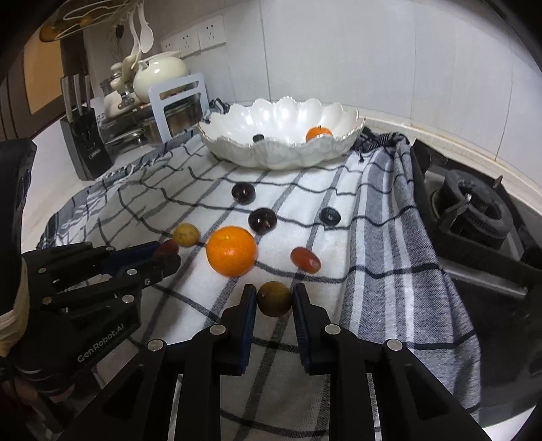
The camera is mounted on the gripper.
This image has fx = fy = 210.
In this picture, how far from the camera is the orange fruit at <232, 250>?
About 0.162 meters

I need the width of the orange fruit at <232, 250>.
About 0.042 meters

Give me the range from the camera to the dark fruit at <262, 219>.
About 0.201 meters

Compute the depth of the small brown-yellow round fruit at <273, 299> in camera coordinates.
About 0.112 meters

